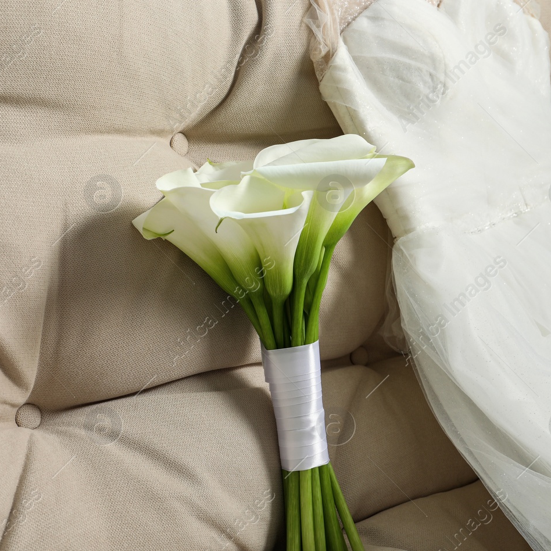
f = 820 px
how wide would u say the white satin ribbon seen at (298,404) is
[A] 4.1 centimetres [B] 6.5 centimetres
A
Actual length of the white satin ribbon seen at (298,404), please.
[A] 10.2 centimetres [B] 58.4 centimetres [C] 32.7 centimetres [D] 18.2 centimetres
A
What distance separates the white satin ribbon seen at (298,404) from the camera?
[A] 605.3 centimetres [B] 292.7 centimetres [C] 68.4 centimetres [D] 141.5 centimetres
C
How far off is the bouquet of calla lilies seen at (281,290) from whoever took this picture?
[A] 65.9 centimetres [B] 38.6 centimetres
A
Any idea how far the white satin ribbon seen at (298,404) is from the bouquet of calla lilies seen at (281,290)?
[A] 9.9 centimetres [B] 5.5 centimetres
A
